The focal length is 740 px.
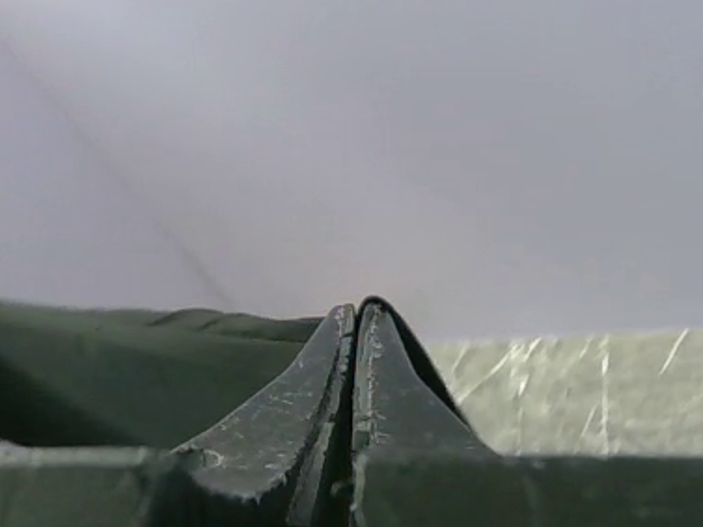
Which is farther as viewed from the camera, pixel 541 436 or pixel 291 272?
pixel 291 272

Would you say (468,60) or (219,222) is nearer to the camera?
(468,60)

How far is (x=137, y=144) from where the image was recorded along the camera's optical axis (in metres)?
0.981

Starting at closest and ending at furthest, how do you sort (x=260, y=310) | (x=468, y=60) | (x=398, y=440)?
(x=398, y=440) → (x=468, y=60) → (x=260, y=310)

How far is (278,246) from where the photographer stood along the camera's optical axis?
101.5cm

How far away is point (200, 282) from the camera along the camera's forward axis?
1.152 metres

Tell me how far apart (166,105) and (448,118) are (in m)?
0.363

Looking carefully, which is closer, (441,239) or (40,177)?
(441,239)

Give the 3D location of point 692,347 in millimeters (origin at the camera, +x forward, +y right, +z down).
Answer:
(785, 372, 92)

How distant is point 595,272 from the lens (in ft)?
2.650

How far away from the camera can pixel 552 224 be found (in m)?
0.784

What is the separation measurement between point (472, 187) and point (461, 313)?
0.722 ft

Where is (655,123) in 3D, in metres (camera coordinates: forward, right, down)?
(0.649, 0.276, -0.127)

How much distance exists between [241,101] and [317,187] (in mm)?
136

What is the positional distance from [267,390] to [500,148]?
0.671 metres

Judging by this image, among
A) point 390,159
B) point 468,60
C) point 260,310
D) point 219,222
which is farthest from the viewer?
point 260,310

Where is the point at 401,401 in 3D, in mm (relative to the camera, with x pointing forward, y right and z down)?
(96, 7, 18)

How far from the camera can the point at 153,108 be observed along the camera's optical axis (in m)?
0.915

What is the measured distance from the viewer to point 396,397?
98 millimetres

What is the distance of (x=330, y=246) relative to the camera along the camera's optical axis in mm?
969

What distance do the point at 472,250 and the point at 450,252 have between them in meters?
0.030

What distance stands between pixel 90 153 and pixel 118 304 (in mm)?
212

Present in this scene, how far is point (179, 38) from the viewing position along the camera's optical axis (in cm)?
81.3
